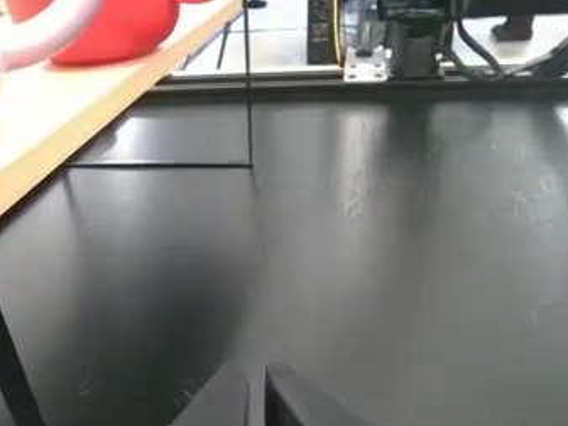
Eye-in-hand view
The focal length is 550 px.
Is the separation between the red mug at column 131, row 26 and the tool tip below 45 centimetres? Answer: Yes
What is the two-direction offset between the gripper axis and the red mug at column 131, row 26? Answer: 4.5 centimetres left, then 8.7 centimetres up
